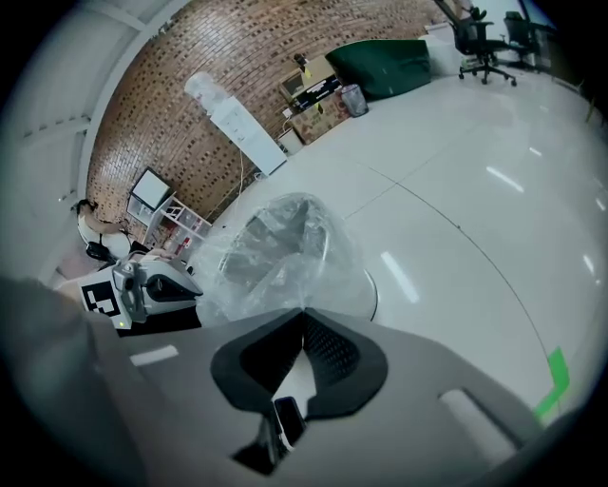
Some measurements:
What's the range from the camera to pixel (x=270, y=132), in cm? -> about 150.4 centimeters
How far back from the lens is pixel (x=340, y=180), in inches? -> about 27.1 inches
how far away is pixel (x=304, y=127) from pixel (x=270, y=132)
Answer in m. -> about 0.550 meters
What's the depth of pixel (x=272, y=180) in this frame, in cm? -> about 132.6 centimeters
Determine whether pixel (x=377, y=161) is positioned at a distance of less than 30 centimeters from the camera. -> no
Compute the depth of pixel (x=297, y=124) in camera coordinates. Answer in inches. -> about 46.5 inches
